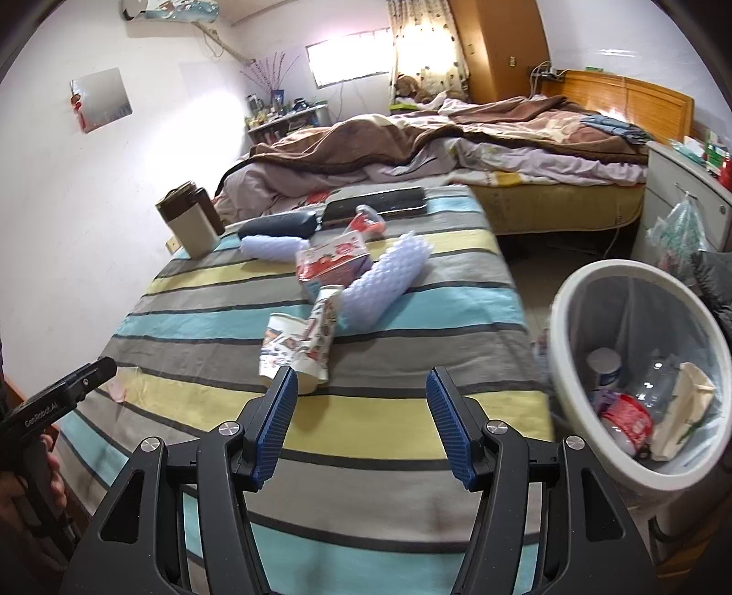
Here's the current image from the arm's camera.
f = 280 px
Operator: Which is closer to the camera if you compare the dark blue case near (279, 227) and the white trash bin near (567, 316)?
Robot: the white trash bin
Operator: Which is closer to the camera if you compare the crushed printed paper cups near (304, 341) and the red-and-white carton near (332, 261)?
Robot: the crushed printed paper cups
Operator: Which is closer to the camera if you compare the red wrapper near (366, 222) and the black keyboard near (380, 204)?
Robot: the red wrapper
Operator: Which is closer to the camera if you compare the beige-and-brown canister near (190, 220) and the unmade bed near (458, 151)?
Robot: the beige-and-brown canister
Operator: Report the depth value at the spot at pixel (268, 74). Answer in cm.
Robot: 207.1cm
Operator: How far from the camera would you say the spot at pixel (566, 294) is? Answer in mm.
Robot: 199mm
